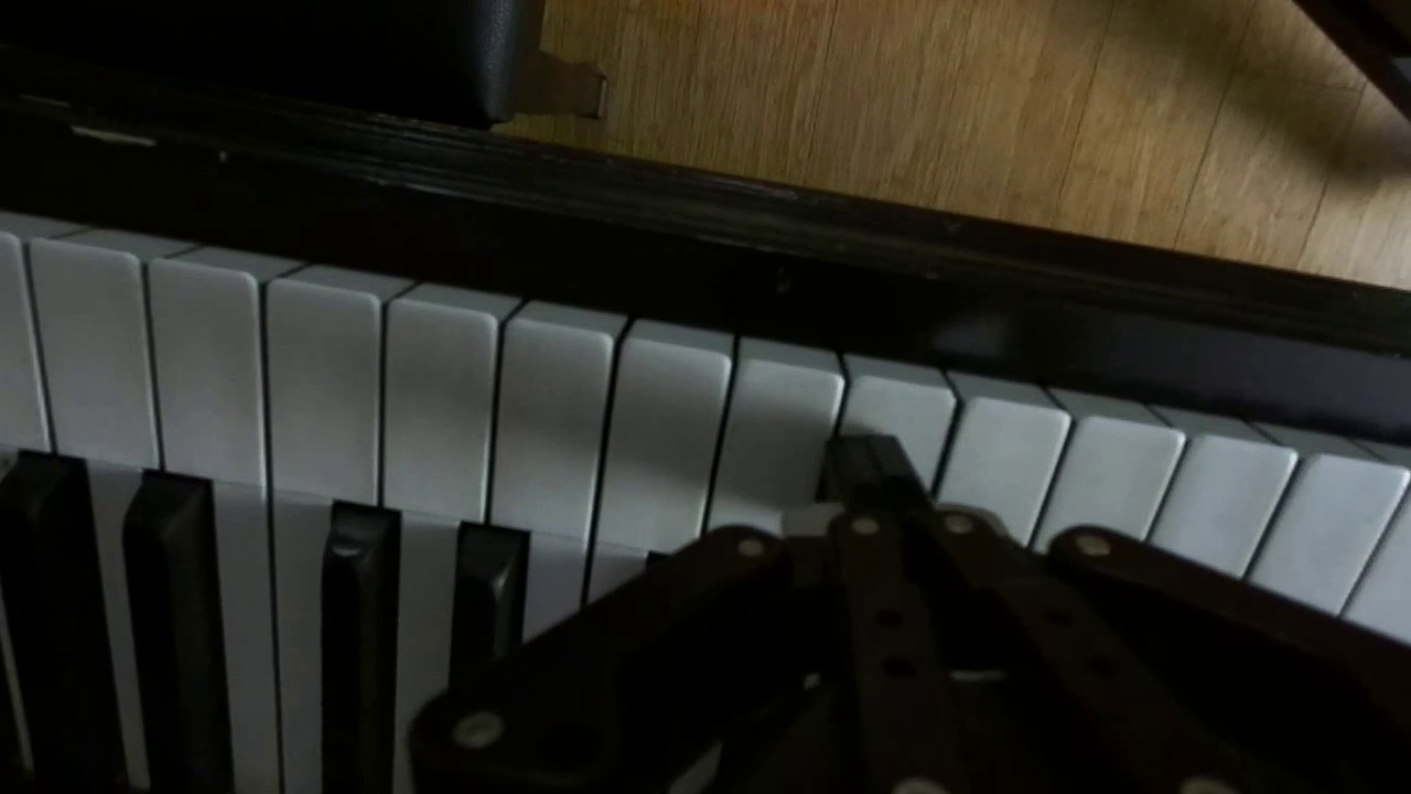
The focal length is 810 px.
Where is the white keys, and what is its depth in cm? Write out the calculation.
Location: (551, 426)
Edge pixels: (495, 464), (596, 480)
Apparent size = √((596 - 495)² + (480 - 464)²) = 102 px
Real size ≈ 2.2 cm
Distance = focal length × real size / apparent size = 810 × 2.2 / 102 = 17.5 cm
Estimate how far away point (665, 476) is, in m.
0.172
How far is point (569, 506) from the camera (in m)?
0.174
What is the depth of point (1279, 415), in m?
0.181
